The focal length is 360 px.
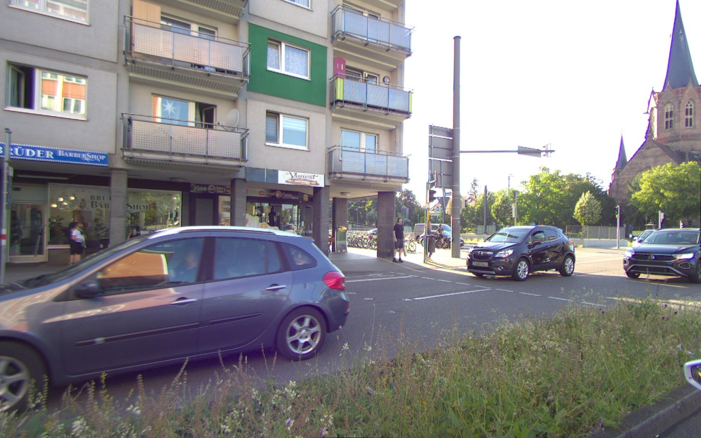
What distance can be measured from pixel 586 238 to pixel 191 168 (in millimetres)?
32117

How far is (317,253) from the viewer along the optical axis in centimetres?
435

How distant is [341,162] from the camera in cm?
1489

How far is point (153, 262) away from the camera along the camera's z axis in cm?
341

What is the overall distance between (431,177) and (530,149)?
33.8 ft

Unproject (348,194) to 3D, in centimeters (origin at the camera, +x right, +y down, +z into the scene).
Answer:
(-27, -153, 2106)

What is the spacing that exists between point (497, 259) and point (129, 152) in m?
11.8

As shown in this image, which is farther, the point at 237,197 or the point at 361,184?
the point at 361,184

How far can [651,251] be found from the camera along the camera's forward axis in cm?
1088

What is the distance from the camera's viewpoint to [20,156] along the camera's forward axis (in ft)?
33.5

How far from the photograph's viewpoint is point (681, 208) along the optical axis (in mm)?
69190

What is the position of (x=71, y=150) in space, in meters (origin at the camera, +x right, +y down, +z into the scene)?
(-8.35, -2.03, 10.65)

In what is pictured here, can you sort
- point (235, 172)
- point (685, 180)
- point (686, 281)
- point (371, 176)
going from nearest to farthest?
point (686, 281)
point (235, 172)
point (371, 176)
point (685, 180)

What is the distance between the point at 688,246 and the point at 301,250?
12067 millimetres

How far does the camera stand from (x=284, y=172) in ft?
46.9

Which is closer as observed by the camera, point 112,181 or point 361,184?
point 112,181

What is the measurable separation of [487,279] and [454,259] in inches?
233

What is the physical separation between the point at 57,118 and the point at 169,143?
3.03m

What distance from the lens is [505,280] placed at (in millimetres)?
10280

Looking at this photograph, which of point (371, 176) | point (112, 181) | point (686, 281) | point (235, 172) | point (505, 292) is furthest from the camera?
point (371, 176)

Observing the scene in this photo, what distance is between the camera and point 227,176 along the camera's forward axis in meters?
13.8

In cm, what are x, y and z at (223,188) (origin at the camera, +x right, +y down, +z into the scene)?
(-575, -142, 1592)

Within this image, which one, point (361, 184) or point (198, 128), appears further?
point (361, 184)
